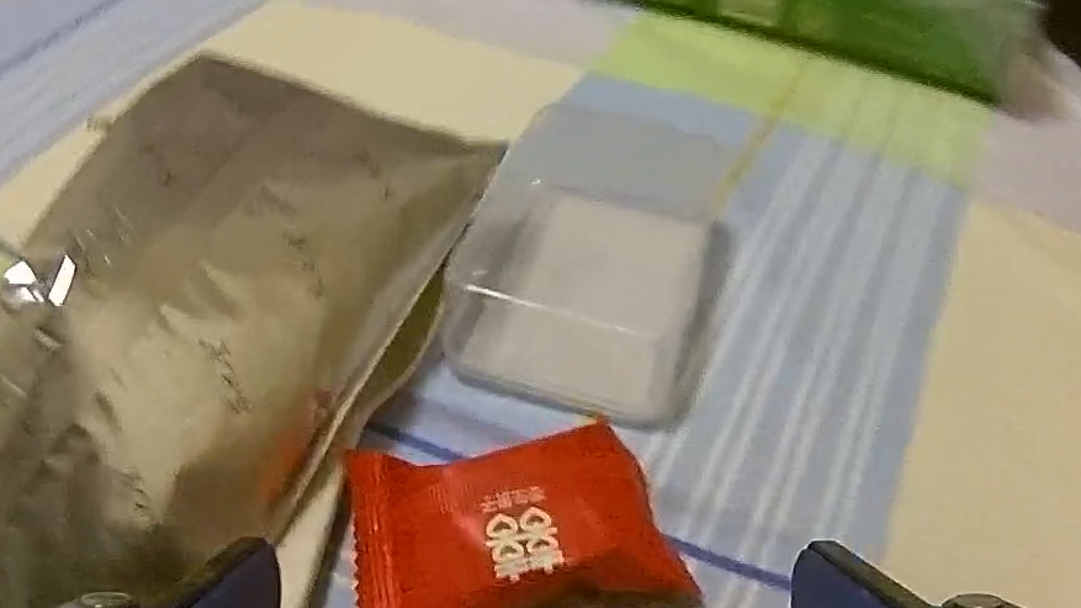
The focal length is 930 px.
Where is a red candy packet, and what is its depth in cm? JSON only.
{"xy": [472, 544], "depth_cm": 17.5}
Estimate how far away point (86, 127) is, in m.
0.30
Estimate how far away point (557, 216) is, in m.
0.27
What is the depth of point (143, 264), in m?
0.17
